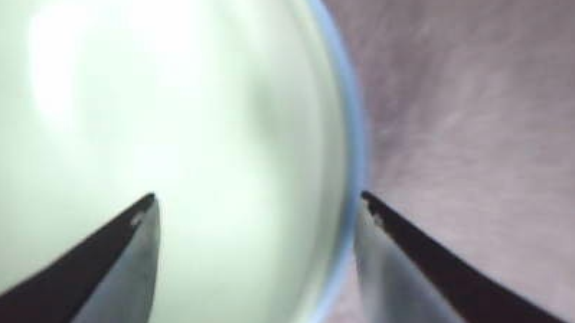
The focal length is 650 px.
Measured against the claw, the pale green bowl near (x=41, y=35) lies left.
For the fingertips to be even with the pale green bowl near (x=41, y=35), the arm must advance 3.3 in.
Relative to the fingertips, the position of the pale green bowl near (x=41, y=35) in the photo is higher.
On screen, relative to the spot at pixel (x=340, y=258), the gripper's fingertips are higher.
